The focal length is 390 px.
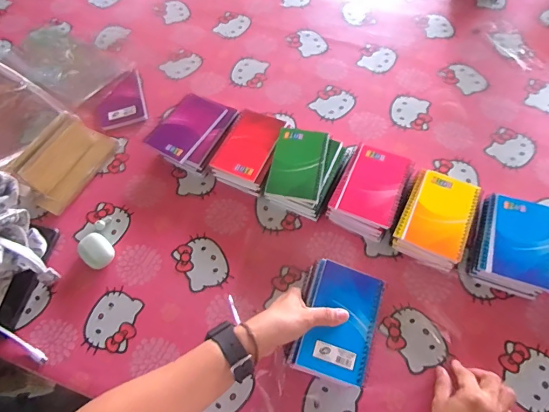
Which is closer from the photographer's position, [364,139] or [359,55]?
[364,139]

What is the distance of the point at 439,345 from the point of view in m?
0.519

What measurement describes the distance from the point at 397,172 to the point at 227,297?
32.0 centimetres

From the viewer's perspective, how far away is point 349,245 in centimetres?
59.2

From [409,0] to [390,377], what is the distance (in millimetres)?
799

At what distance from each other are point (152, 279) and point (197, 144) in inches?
9.06

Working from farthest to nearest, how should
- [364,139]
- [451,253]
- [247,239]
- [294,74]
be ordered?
1. [294,74]
2. [364,139]
3. [247,239]
4. [451,253]

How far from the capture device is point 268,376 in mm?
495

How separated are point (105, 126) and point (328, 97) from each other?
1.364 ft

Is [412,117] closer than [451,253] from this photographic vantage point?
No

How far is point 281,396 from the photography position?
0.489 m

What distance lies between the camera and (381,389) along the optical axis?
498mm

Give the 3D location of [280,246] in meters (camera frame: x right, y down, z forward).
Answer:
(0.010, 0.062, 0.594)

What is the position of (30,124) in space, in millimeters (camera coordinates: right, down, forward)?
(-451, -150, 713)

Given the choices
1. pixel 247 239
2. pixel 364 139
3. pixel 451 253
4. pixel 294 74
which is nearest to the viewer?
pixel 451 253

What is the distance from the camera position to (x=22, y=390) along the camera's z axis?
0.872 m

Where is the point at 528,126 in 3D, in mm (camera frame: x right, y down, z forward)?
(455, -142, 691)

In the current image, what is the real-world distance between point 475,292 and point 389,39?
1.761ft

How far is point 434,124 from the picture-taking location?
2.290 feet

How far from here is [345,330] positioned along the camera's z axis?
1.541ft

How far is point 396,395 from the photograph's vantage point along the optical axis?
495mm

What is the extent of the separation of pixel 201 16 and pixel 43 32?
341 millimetres

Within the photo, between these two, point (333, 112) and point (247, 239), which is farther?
point (333, 112)
